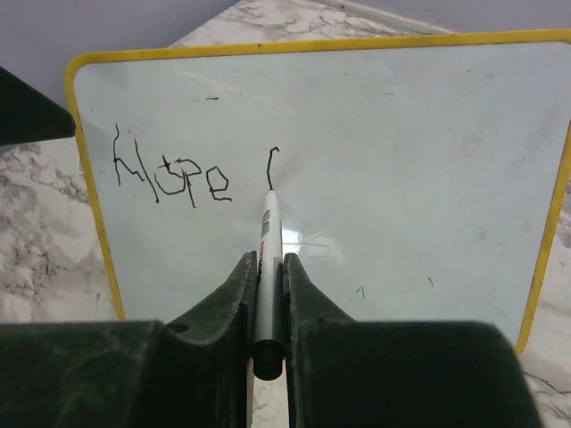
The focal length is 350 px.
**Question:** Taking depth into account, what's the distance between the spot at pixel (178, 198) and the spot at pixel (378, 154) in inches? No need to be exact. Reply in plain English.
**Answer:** Around 5 inches, point to point.

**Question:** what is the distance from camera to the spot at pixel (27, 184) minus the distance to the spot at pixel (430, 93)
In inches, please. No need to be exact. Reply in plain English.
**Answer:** About 8 inches.

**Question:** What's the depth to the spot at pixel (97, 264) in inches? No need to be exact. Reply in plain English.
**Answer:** The spot at pixel (97, 264) sits about 13 inches away.

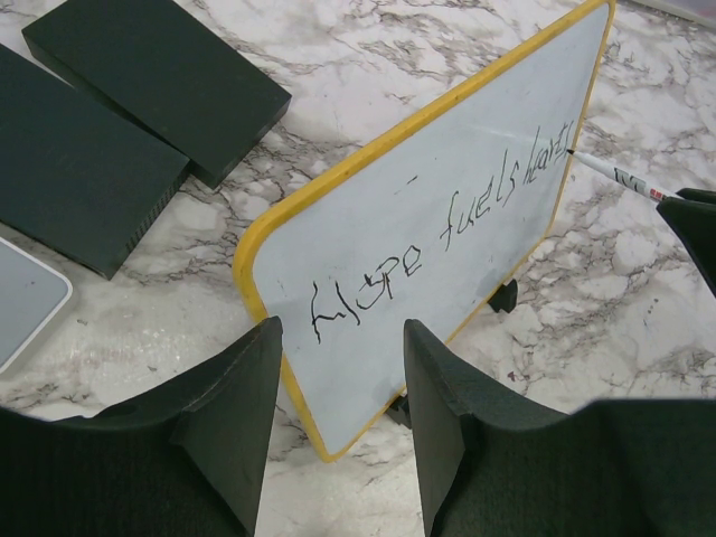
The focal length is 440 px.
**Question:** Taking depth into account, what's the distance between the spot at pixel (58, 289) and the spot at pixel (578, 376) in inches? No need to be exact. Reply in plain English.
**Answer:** Around 17 inches, point to point.

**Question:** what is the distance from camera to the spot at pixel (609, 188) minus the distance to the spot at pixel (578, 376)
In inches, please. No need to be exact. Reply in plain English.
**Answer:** About 3 inches.

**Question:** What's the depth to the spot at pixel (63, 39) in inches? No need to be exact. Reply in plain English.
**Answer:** The spot at pixel (63, 39) sits about 12 inches away.

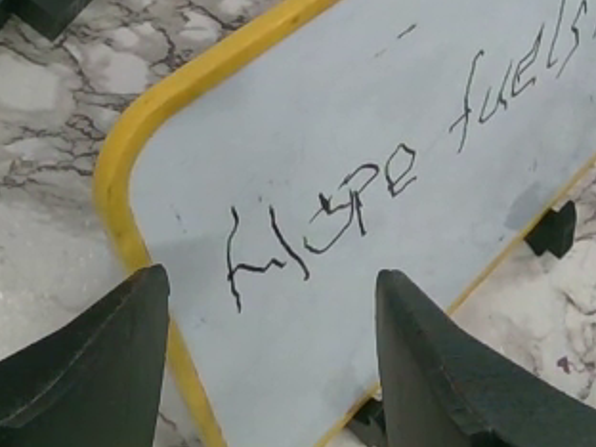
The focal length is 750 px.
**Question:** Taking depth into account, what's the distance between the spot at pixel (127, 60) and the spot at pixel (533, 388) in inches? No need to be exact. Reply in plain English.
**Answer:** Around 11 inches, point to point.

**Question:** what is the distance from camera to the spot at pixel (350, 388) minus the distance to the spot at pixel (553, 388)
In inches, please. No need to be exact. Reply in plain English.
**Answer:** About 8 inches.

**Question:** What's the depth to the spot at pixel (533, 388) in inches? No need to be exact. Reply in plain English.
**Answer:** The spot at pixel (533, 388) sits about 3 inches away.

